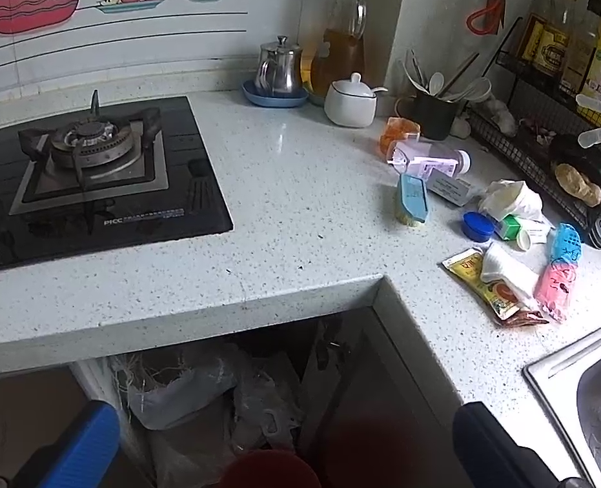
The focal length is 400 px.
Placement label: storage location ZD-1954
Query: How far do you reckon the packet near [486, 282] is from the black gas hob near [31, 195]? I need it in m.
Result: roughly 0.575 m
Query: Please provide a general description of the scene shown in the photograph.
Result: The photograph shows a kitchen corner with a pale, speckled countertop. A cooking appliance is set into the left side, while various containers, utensils and small packages occupy the back and right side. Part of a sink is visible at the lower right, and the space beneath the counter is open.
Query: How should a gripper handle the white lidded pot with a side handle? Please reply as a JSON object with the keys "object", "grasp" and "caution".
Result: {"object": "white lidded pot", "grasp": "Hold the body or the side handle gently and keep the pot upright.", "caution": "Do not lift it by the lid, which may come off."}
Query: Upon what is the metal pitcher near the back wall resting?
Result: The metal pitcher is resting on a blue dish.
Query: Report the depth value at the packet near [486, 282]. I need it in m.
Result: Its depth is about 0.417 m.
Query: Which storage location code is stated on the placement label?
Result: ZD-1954
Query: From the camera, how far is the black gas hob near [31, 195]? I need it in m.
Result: Looks like 0.431 m.
